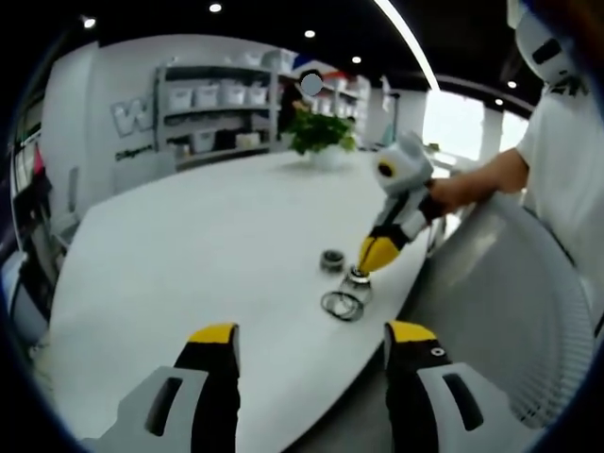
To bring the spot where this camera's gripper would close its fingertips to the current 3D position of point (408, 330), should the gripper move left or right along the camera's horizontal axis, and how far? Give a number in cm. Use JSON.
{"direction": "right", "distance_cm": 4.8}

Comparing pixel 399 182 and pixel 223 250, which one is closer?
pixel 399 182

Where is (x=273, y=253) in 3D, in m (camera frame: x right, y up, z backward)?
(-0.061, -0.038, -0.351)

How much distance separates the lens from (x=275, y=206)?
1.755ft

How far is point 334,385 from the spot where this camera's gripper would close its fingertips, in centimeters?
10.8

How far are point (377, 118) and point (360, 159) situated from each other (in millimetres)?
4036

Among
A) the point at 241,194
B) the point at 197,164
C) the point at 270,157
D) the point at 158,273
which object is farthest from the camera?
the point at 197,164

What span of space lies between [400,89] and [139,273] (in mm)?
5913

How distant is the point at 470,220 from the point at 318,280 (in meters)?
0.290

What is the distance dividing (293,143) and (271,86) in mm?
1856

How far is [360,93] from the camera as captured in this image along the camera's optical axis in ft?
11.634

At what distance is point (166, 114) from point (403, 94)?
5.232 meters

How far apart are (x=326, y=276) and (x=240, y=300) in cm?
13.3

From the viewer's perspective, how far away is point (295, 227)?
1.422 feet

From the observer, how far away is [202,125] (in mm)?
2123

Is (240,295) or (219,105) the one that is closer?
(240,295)

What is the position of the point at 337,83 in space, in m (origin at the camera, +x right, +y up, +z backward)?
(0.522, 2.609, -2.797)

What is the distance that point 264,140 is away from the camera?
279.0cm

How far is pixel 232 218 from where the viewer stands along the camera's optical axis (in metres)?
0.466

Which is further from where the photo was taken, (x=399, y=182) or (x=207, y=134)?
(x=207, y=134)

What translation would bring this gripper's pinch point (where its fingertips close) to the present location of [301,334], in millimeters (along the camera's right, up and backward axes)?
(-11, -62, -99)

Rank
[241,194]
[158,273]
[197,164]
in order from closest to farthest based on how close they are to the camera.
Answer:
[158,273]
[241,194]
[197,164]

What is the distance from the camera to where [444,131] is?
3.545 metres

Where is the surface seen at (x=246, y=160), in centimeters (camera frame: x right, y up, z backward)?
(-38.5, 45.1, -117.6)

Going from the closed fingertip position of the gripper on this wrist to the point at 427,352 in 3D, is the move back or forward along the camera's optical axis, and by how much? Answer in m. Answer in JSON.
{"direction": "back", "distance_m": 0.052}

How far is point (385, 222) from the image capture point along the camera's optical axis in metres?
0.255

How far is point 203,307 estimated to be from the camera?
0.236 metres
